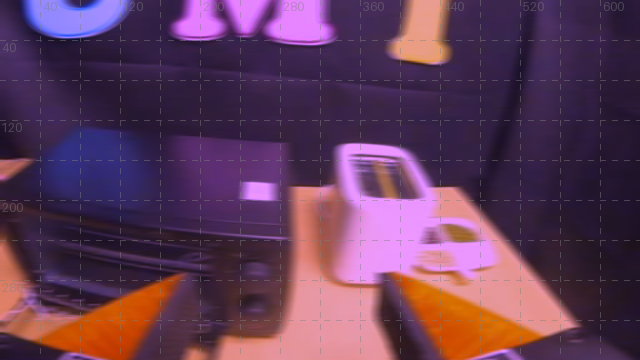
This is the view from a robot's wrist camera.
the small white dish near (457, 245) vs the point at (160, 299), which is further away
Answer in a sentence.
The more distant is the small white dish near (457, 245).
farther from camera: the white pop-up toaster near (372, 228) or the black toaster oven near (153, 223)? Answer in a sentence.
The white pop-up toaster is more distant.
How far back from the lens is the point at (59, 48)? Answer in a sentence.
It's about 63.4 cm away.
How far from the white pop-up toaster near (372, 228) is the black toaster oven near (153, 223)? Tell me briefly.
About 26.2 cm.
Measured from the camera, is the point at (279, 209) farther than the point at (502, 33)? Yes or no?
No.
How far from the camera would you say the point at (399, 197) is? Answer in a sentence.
The depth is 45.9 cm.
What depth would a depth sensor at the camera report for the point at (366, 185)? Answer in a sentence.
It's roughly 47.9 cm from the lens.
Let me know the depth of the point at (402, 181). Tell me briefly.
Somewhere near 49.6 cm.
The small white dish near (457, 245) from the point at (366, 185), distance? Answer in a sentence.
I'd say 21.9 cm.
